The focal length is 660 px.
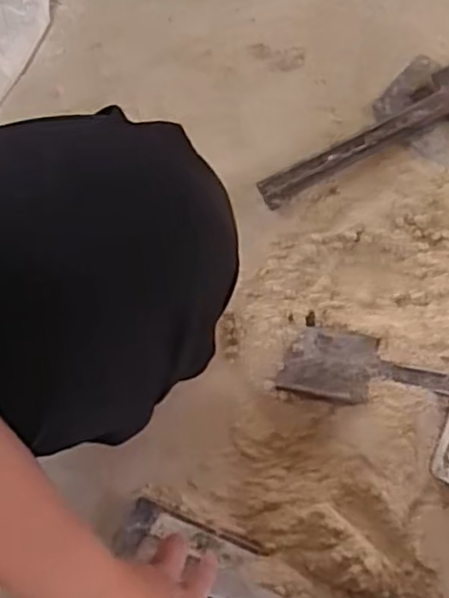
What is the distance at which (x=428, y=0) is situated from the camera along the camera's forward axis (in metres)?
0.774

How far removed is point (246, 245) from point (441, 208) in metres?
0.214

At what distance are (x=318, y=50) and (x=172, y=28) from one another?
7.04 inches

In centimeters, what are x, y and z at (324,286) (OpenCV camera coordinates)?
(10.4, -1.5, 69.2)

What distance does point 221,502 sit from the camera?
0.671 meters

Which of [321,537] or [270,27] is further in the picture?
[270,27]

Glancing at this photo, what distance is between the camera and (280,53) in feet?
2.492

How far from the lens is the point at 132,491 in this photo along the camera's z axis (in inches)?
26.45

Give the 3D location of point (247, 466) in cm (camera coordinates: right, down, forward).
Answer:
(2.2, 15.6, 67.6)

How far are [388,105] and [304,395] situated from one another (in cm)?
34.2

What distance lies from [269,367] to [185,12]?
0.435 meters

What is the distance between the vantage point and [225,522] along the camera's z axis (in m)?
0.665

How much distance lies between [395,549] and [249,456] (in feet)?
0.494

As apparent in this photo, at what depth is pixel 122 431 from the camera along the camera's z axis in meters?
0.391

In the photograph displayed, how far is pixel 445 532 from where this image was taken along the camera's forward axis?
0.607 metres

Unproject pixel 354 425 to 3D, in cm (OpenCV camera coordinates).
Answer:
(12.1, 11.4, 64.7)

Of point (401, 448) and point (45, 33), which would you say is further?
point (45, 33)

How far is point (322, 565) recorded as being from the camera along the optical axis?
61.9 cm

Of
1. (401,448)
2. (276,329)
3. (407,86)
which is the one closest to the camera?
(401,448)

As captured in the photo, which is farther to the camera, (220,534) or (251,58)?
(251,58)

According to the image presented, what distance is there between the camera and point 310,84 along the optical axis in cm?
75.3

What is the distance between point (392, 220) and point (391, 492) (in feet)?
0.864

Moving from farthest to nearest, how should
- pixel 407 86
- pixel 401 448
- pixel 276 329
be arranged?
pixel 407 86 > pixel 276 329 > pixel 401 448
